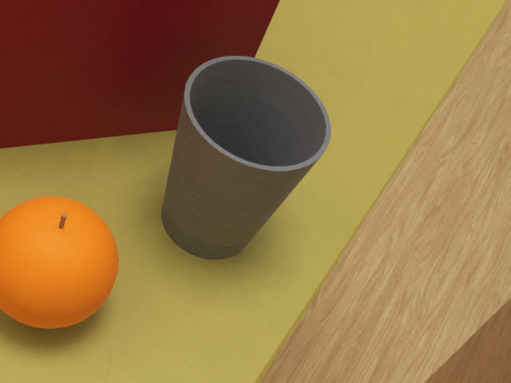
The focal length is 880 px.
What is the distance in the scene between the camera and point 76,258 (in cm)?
43.5

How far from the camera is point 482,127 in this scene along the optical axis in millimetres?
1973

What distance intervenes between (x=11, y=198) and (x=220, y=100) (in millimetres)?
136

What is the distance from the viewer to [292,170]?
0.46 meters

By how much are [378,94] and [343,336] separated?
863 mm

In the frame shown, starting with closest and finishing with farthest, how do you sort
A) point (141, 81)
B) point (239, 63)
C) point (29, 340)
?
point (29, 340) < point (239, 63) < point (141, 81)

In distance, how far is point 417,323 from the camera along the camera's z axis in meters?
1.56

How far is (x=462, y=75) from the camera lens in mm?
2072

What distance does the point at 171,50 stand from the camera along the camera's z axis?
0.53 meters

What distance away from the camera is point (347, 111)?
66.6cm

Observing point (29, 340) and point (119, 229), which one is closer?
point (29, 340)

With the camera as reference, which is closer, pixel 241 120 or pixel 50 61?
pixel 50 61

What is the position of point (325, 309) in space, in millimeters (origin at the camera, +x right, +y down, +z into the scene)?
(120, 204, 1511)

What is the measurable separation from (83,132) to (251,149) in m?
0.11

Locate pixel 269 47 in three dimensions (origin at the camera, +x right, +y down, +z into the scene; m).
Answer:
(0.011, -0.112, 0.683)

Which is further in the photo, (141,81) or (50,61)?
(141,81)

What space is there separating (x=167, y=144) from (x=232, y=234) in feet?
0.34

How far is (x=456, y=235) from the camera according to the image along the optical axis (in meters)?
1.73

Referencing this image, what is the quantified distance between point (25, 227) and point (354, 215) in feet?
0.81

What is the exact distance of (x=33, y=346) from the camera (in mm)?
465

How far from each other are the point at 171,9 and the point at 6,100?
10.9 centimetres

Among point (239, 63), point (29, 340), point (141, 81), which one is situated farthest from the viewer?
point (141, 81)

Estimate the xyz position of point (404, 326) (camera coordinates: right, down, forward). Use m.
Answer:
(0.262, 0.238, 1.545)
